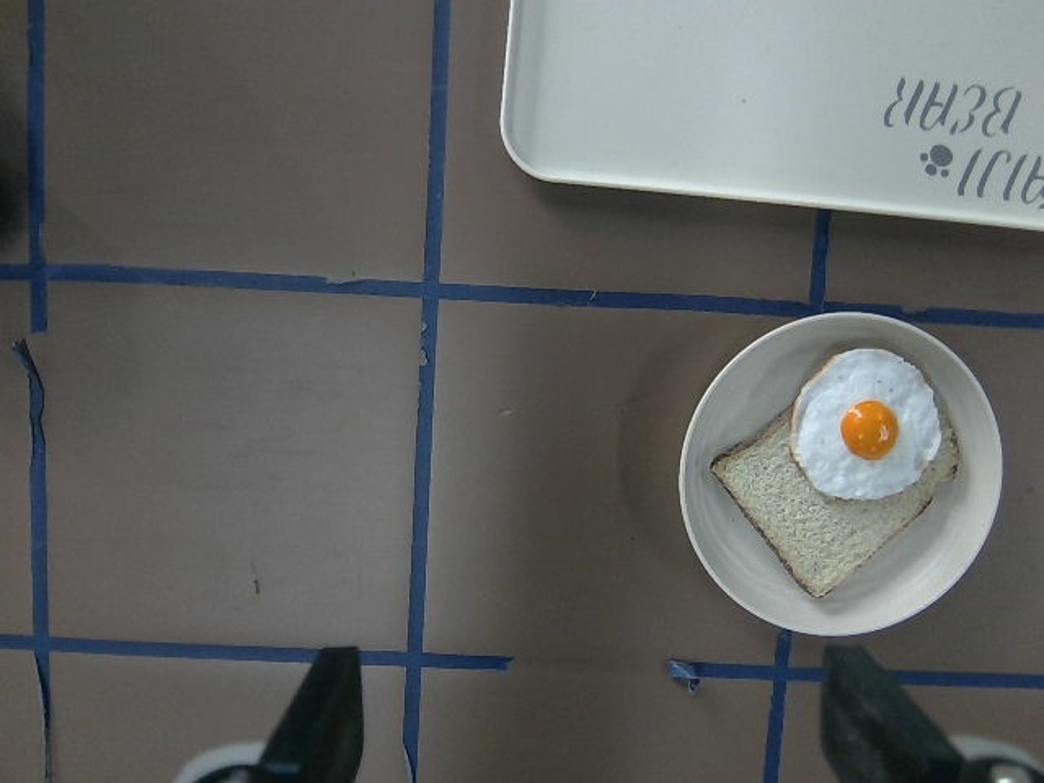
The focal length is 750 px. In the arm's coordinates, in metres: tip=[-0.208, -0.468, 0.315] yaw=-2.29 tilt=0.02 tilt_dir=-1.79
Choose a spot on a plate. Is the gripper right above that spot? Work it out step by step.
Plate: at (930, 555)
Going straight down, the gripper lands at: (537, 435)
Error right in the image: about 0.249 m
Error up in the image: about -0.076 m
Image right, in the arm's axes = (cos(yaw), sin(yaw)) = (cos(-2.29), sin(-2.29)) = (-0.659, -0.752)
Image up, in the arm's axes = (-sin(yaw), cos(yaw)) = (0.752, -0.659)
Move = error right * image right + error up * image up = 0.249 * (-0.659, -0.752) + (-0.076) * (0.752, -0.659) = (-0.221, -0.137) m
Target = tip + move = (-0.208, -0.468) + (-0.221, -0.137) = (-0.429, -0.605) m
Distance to move = sqrt((-0.221)^2 + (-0.137)^2) = 0.260 m
Lined up (within 0.02 m)? 0.260 >= 0.02, so no
